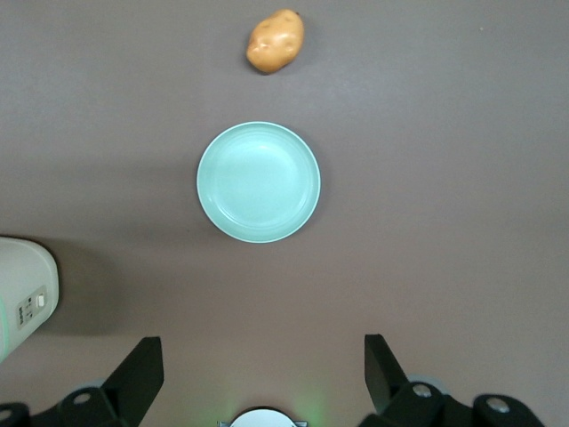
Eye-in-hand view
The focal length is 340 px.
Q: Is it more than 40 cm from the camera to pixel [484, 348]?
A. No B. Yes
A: B
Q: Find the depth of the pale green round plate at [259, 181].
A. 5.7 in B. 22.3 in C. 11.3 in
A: B
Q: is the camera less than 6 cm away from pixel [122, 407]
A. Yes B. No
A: B
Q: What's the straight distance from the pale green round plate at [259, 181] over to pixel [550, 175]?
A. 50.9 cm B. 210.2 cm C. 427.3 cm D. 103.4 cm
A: A
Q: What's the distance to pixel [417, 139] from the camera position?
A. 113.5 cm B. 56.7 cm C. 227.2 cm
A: B
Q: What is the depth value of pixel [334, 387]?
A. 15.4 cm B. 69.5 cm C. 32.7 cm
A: B
